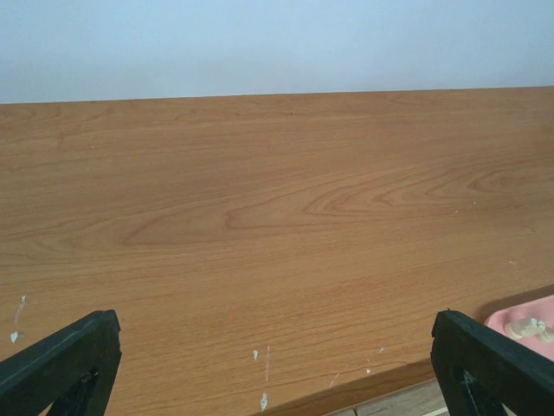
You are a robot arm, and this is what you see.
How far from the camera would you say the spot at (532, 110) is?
The camera is 23 in from the spot at (532, 110).

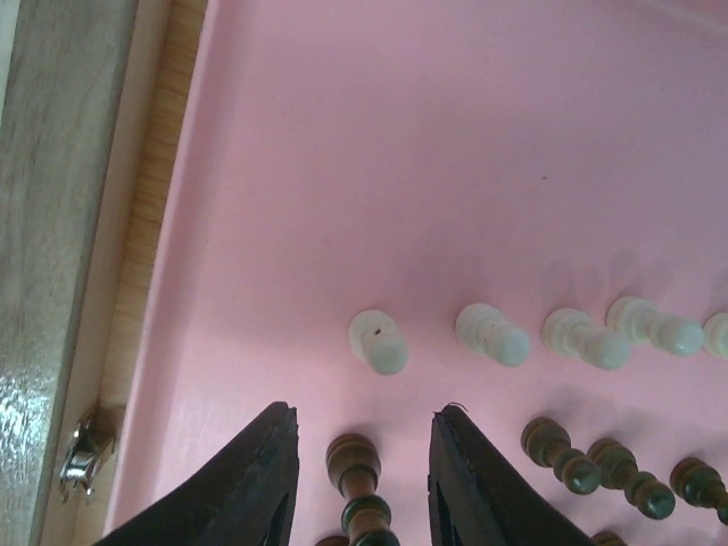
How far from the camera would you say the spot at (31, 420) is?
The camera is 4 in from the spot at (31, 420).

